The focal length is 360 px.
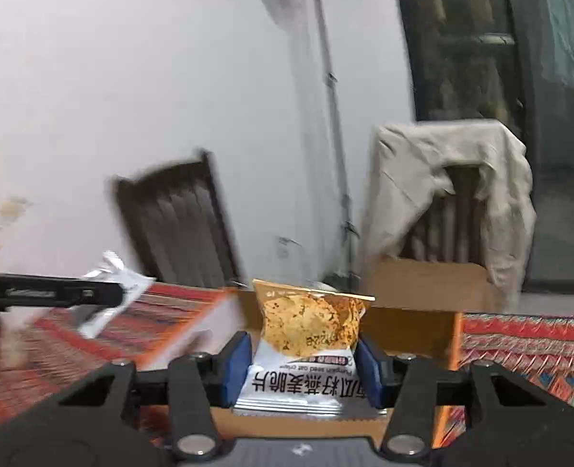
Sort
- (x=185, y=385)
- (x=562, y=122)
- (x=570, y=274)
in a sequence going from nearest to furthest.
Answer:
(x=185, y=385), (x=562, y=122), (x=570, y=274)

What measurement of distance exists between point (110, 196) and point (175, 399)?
3.035ft

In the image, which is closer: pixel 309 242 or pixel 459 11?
pixel 459 11

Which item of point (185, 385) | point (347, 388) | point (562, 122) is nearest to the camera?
point (185, 385)

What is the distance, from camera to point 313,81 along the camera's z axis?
1.741 meters

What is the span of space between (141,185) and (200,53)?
1.865 feet

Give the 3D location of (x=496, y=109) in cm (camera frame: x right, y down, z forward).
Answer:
(104.0, -64.3, 149.6)

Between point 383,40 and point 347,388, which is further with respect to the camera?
point 383,40

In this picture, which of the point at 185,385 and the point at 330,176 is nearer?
the point at 185,385

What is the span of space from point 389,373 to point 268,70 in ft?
5.487

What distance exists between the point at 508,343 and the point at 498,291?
27.98 inches

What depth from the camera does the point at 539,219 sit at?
60.59 inches

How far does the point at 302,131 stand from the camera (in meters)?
1.866

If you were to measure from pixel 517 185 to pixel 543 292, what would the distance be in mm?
1125

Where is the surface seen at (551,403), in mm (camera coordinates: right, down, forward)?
(58, 37, 56)

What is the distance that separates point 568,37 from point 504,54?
39.7 centimetres

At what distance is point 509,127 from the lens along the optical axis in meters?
1.490

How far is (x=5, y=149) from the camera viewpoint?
0.588 meters

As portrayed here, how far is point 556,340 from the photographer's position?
1.194ft

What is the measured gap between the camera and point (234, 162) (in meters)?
1.359

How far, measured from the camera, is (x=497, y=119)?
151.1cm

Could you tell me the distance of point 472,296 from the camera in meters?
0.889

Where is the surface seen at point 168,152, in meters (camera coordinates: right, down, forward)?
(-0.372, -0.254, 1.054)
